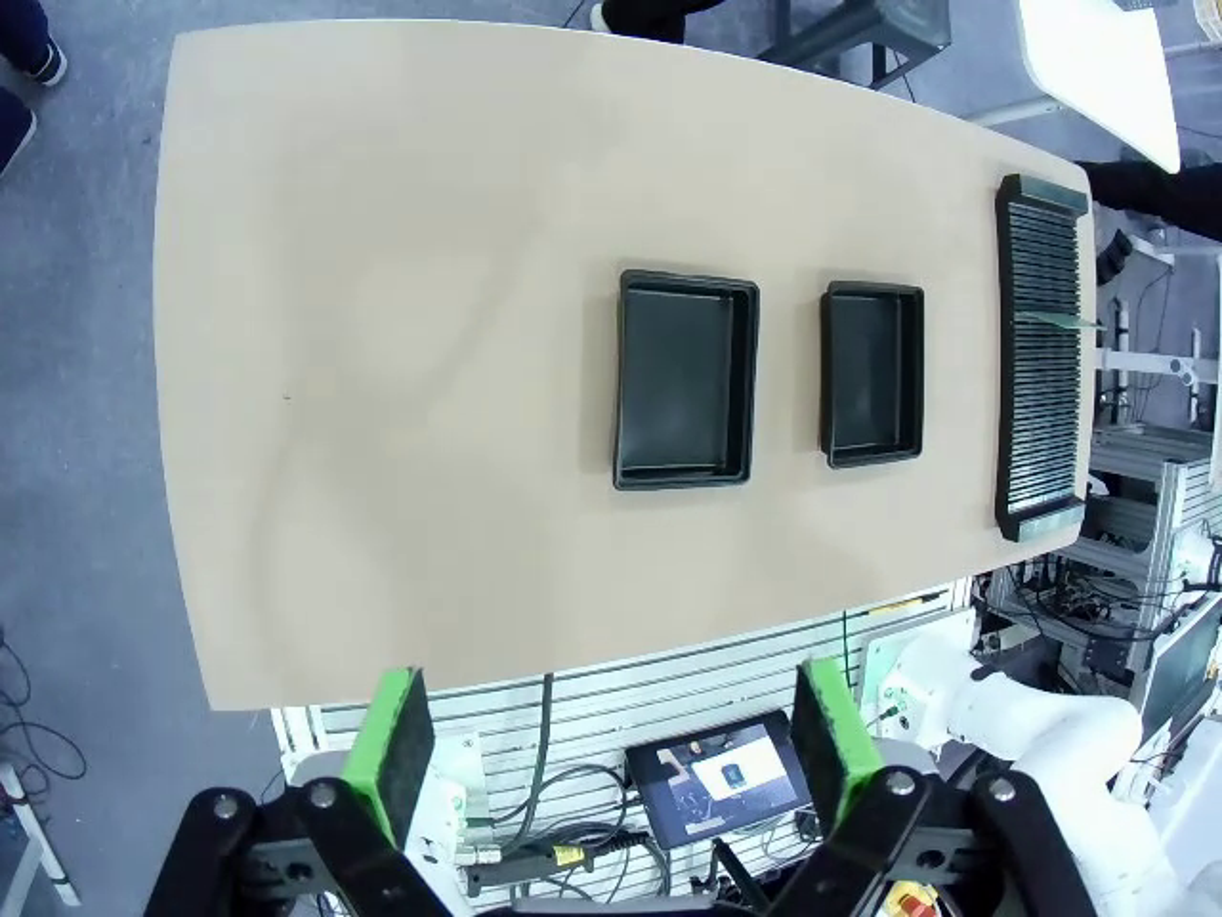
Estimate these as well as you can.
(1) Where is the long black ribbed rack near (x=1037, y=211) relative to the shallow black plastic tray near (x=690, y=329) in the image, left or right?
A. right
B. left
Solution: A
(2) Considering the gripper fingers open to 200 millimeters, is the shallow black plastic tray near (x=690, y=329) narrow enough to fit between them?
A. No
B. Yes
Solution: B
